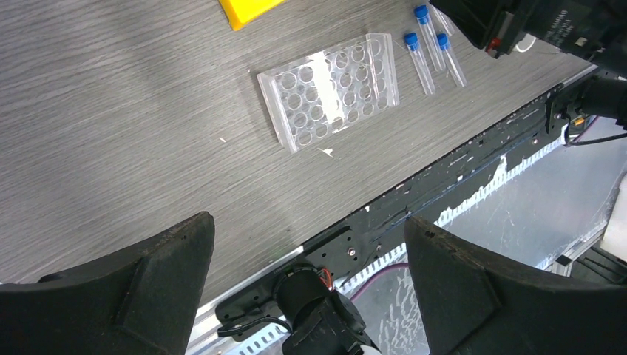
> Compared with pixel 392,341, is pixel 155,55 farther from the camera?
No.
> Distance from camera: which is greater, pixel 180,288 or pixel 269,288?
Pixel 269,288.
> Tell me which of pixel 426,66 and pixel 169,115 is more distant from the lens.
Pixel 426,66.
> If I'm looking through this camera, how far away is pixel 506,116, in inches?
19.9 in.
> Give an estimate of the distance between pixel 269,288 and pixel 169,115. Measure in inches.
9.4 in.
